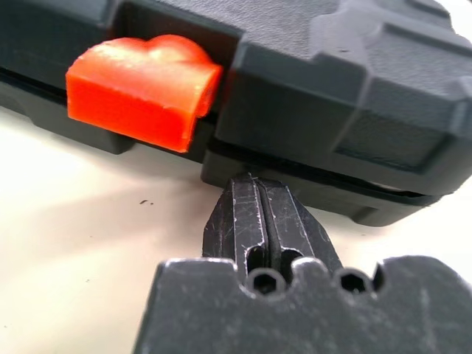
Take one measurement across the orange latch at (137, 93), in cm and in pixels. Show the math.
Actual span ≈ 2.6 cm
Endpoints: (124, 135), (156, 37)
Span in the image = √((156 - 124)² + (135 - 37)²) = 103 px
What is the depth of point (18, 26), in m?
0.08
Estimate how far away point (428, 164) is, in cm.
8.7
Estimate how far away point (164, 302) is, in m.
0.04
